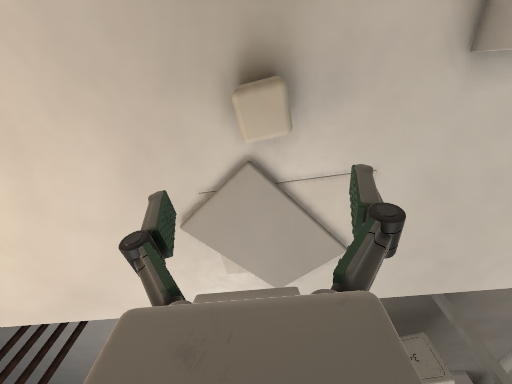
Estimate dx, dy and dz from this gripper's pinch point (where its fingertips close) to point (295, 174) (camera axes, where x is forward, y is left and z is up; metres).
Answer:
(0.155, -0.060, 0.026)

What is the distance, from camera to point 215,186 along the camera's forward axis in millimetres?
326

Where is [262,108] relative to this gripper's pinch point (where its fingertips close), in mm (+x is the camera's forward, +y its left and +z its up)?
(50, -6, 85)

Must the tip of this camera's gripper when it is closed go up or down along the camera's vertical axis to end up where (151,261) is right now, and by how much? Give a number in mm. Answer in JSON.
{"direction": "down", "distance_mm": 34}

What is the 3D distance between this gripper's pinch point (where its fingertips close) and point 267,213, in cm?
18.1

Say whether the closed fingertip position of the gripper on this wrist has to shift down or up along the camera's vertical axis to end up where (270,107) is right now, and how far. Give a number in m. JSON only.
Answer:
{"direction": "up", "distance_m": 0.086}

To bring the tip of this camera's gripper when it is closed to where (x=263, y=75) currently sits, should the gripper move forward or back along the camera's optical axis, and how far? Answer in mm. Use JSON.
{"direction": "forward", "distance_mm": 85}

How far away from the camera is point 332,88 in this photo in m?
0.250

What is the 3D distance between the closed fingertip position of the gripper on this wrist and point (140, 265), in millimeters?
90

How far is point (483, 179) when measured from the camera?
31.5cm

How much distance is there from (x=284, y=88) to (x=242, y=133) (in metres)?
0.062

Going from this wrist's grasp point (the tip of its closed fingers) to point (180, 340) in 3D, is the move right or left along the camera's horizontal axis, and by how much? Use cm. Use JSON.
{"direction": "left", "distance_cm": 2.0}

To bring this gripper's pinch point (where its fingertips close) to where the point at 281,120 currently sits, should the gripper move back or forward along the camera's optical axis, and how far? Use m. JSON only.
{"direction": "forward", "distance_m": 0.057}

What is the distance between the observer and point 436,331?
2.114m

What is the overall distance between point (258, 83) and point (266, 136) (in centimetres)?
5.3

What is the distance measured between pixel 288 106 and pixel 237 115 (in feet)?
0.177

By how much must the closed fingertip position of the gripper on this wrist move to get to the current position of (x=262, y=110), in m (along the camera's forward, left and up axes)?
(0.052, -0.006, 0.083)

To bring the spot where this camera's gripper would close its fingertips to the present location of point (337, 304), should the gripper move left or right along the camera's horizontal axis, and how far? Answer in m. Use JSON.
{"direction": "right", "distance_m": 0.020}

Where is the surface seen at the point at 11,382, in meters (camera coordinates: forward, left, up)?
(3.053, 3.674, -2.863)

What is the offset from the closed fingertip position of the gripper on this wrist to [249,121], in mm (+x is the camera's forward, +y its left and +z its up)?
(57, 8, 74)
